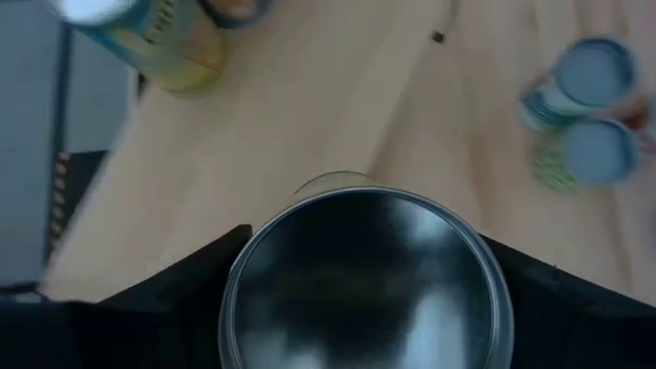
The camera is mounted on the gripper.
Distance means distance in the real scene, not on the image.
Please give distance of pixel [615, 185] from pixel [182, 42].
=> 429 mm
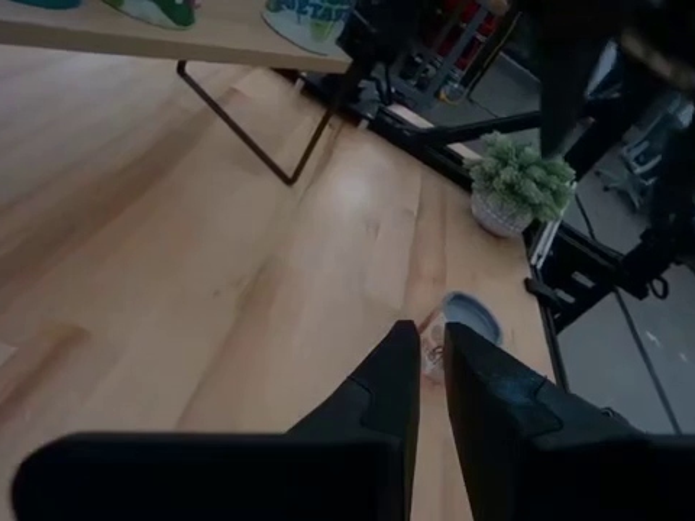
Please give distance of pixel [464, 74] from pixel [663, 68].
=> 3344 mm
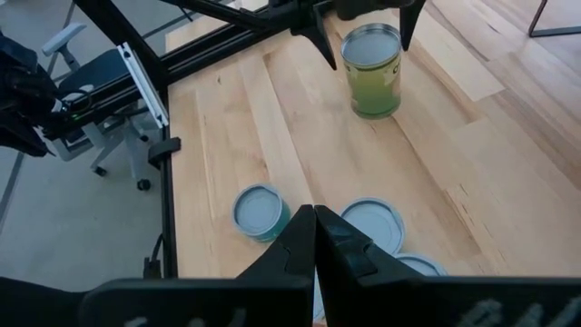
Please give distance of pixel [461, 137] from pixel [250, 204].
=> 266 mm
